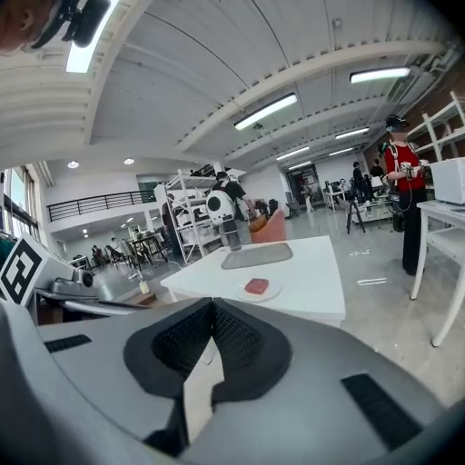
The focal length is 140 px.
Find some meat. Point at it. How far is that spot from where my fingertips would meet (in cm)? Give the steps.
Where the fingertips would meet: pixel (206, 293), depth ~ 10.7 cm
Meat: pixel (256, 286), depth ~ 42.0 cm
Forward = object depth - fingertip depth = 42.0 - 10.7 = 31.3 cm
Right of the fingertips ~ 14.3 cm
Down from the fingertips ~ 13.4 cm
Total distance = sqrt(forward**2 + right**2 + down**2) = sqrt(31.3**2 + 14.3**2 + 13.4**2) = 36.9 cm
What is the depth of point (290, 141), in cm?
375.1
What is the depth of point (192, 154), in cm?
333.1
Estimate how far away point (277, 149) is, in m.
4.309
